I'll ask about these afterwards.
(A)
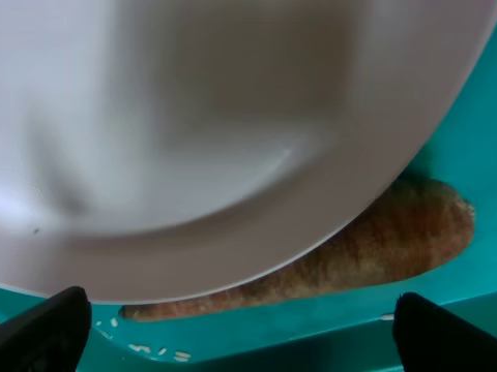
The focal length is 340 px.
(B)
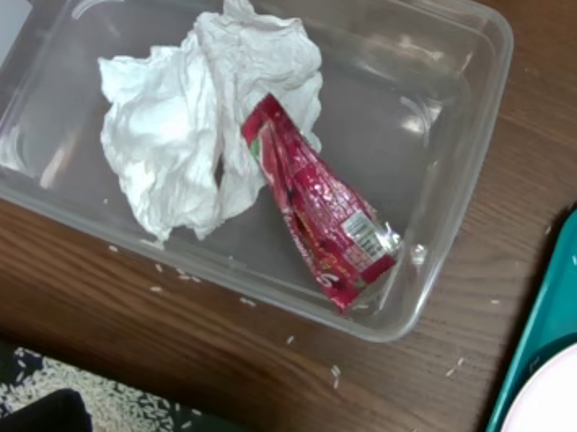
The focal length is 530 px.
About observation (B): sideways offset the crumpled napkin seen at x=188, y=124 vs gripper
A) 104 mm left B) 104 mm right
A
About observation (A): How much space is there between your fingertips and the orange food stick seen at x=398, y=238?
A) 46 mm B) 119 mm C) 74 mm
A
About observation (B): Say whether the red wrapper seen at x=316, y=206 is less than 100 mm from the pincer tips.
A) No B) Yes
A
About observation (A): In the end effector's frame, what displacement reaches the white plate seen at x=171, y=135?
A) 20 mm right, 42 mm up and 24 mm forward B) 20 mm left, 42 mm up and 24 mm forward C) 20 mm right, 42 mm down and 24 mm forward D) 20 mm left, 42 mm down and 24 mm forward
B
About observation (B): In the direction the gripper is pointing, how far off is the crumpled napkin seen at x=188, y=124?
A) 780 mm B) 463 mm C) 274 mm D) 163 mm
C
